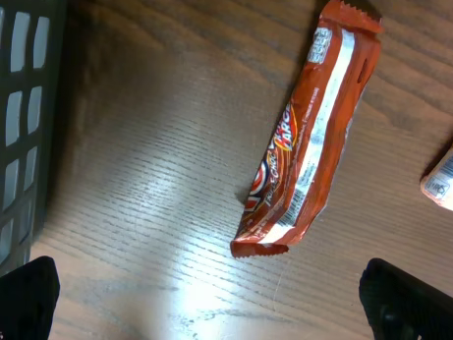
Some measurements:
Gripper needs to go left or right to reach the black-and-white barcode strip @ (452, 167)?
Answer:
Right, no doubt.
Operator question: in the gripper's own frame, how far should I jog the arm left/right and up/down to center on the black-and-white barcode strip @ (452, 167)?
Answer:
It's 160 mm to the right and 21 mm down in the gripper's frame.
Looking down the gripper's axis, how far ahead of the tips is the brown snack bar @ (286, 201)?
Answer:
Looks like 107 mm.
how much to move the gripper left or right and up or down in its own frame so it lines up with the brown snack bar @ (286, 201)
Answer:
The in-plane displacement from the gripper axis to the brown snack bar @ (286, 201) amounts to 53 mm to the right and 43 mm down.
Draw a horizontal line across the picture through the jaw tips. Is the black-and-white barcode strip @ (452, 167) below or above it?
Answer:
In the picture, the black-and-white barcode strip @ (452, 167) is above the jaw tips.
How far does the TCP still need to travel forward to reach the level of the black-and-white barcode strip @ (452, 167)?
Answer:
113 mm or so.
